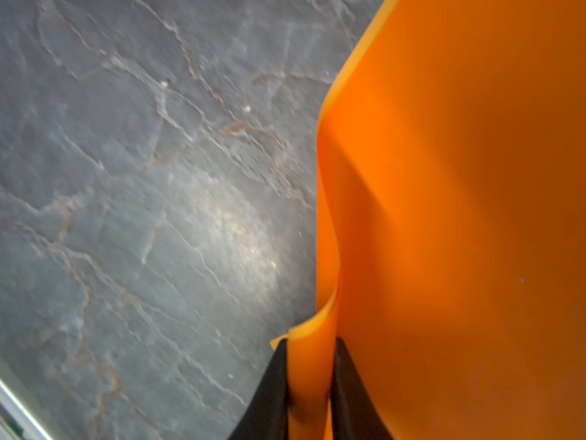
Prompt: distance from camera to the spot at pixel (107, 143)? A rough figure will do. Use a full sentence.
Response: From the viewpoint of this photo, the spot at pixel (107, 143) is 10 cm away.

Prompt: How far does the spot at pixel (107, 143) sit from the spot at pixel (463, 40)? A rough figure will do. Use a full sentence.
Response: The real-world distance between the spot at pixel (463, 40) and the spot at pixel (107, 143) is approximately 13 cm.

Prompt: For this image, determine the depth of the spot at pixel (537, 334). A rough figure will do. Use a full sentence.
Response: Seen from the camera, the spot at pixel (537, 334) lies at a depth of 8 cm.

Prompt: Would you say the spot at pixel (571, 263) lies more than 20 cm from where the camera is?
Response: no

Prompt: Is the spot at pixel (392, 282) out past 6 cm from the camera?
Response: yes

